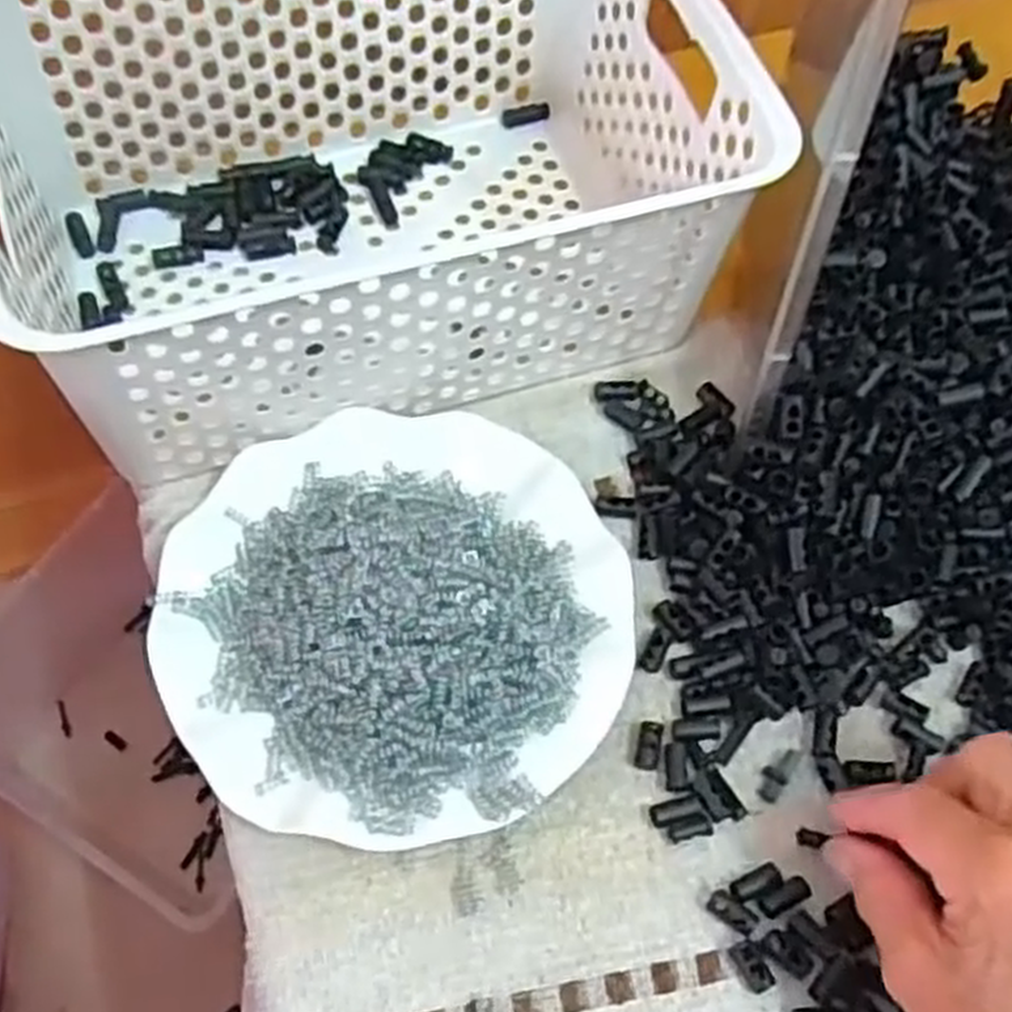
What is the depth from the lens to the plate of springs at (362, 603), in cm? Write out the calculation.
Edge pixels: (146, 630), (636, 630)
Real size across the line of sight ~ 18.8 cm
Size in pixels = 636 - 146 = 490 px
Focal length ~ 1030 px
Depth = focal length * real size / size in pixels = 1030 * 18.8 / 490 = 39.5 cm
